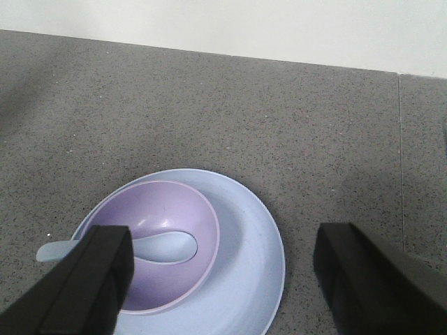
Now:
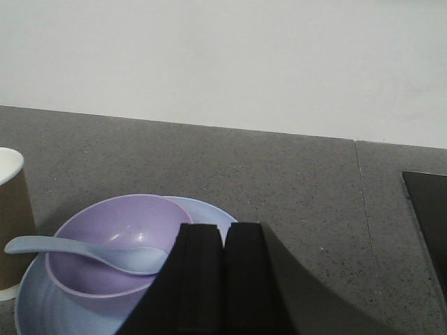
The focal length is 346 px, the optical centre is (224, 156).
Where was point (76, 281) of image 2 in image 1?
hidden
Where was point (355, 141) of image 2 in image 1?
[398, 75]
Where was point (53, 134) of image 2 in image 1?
[64, 71]
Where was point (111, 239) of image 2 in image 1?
[138, 224]
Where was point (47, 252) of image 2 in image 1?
hidden
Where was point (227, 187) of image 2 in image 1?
[252, 145]
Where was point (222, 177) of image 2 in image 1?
[246, 132]
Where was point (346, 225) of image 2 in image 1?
[377, 197]
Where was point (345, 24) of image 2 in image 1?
out of view
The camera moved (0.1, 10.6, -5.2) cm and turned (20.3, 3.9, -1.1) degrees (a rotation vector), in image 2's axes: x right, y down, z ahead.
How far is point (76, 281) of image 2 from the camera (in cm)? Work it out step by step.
Match in image 1: hidden, so can't triangulate
Estimated depth ~ 32.2 cm
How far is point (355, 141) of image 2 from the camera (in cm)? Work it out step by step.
Match in image 1: (398, 75)
Lens distortion: small
With the camera's turn undone = (398, 75) rotated by (-20.3, -3.9, 1.1) degrees = (367, 203)
Shift in y = 203 - 141 = 62 px
Pixels from centre = 203 - 156 = 47 px
Depth = (focal length * move down - pixels from centre * move ahead) / shift = (346 * 10.6 - 47 * (-5.2)) / 62 = (3667.6 - (-244.4)) / 62 = 3912 / 62 = 63.1 cm
